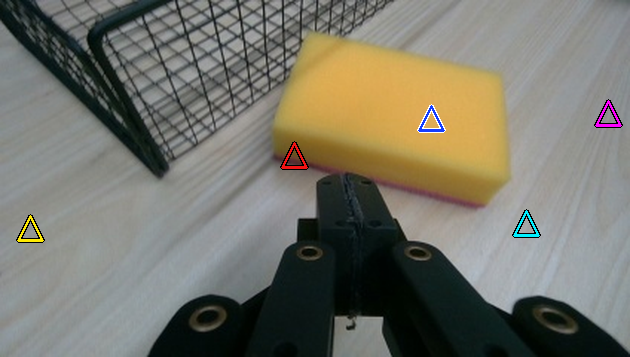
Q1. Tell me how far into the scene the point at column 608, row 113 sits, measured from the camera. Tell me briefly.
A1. Its depth is about 0.203 m.

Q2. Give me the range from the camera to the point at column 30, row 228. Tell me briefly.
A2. It's roughly 0.146 m from the lens.

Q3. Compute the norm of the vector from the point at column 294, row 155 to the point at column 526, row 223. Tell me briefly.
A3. Close to 0.122 m.

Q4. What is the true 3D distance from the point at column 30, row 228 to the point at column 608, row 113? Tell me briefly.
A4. 0.328 m

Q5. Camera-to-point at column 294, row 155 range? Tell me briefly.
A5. It's 0.163 m away.

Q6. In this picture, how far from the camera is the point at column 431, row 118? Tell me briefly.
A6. I'd estimate 0.154 m.

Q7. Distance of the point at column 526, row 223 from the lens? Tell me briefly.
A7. It's roughly 0.162 m from the lens.

